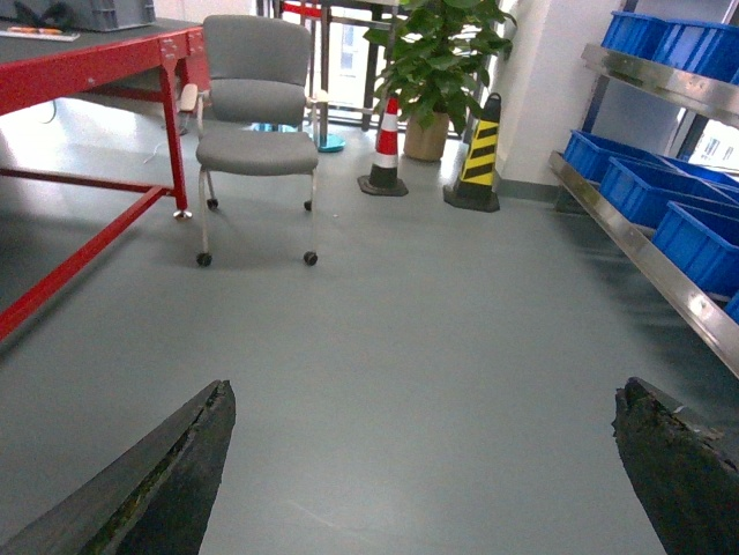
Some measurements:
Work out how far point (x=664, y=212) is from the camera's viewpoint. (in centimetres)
187.3 cm
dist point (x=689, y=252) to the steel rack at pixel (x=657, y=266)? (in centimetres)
12.1 cm
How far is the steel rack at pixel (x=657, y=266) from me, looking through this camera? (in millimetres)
1676 mm
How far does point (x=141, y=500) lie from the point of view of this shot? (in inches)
2.7 in
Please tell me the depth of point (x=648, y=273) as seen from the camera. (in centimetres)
171.8 cm
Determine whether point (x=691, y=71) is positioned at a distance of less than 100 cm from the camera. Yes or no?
No
